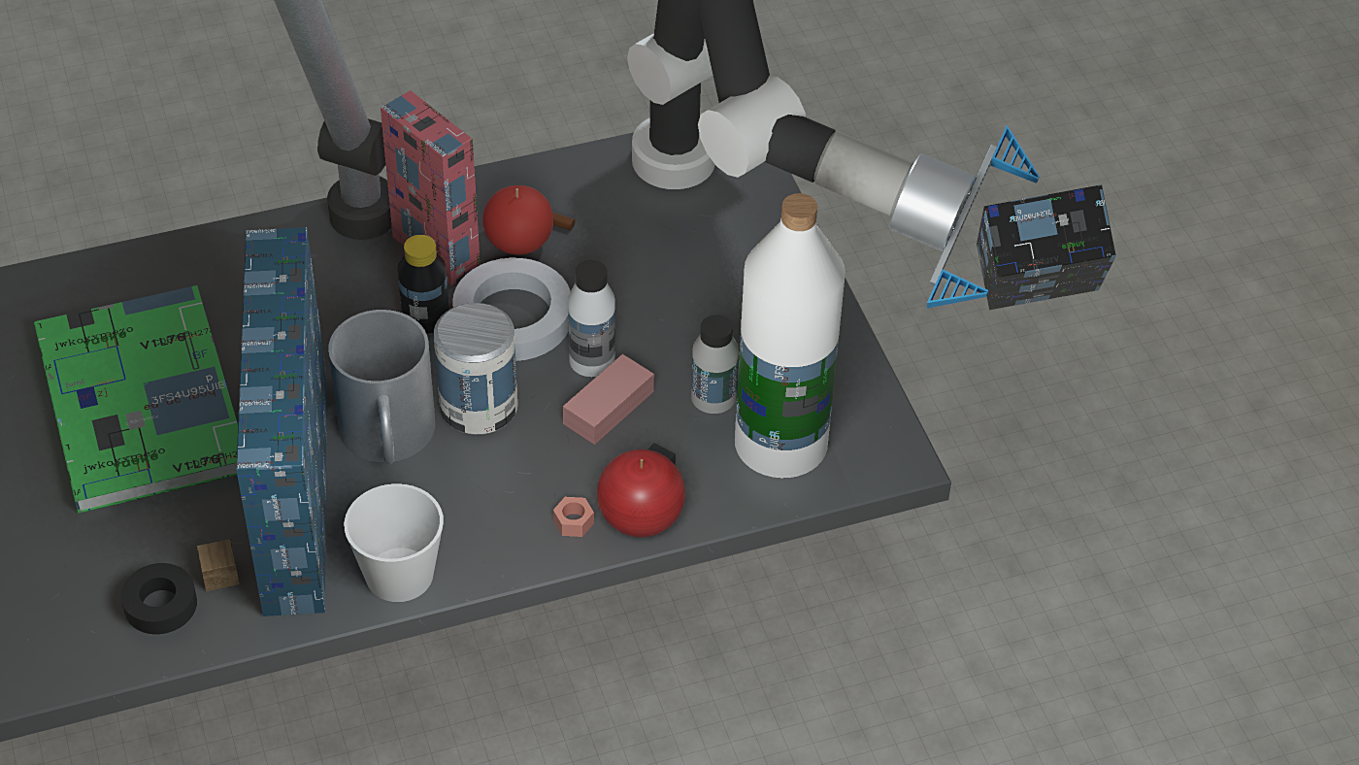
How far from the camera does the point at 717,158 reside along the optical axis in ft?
7.224

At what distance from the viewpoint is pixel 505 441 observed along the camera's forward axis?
230.3cm

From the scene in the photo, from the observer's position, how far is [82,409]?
7.529 ft

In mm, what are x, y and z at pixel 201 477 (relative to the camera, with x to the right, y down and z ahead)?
(-440, 87, 2258)

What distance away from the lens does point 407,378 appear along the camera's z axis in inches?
86.96

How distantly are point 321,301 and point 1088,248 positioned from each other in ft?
2.554

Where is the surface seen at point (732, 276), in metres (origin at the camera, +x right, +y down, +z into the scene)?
(0.053, -0.106, 2.450)

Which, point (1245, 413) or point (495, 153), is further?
point (495, 153)

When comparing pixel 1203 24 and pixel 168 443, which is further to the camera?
pixel 1203 24

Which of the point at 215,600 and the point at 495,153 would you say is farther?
the point at 495,153

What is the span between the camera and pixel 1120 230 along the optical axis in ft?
11.377

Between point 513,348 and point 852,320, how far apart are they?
1.190 feet

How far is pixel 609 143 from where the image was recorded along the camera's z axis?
8.446 feet

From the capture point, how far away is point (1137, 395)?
10.706 feet

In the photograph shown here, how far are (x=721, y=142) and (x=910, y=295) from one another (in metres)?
1.229

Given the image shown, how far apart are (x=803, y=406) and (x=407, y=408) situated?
36.1 cm

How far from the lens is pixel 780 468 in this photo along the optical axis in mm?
2269
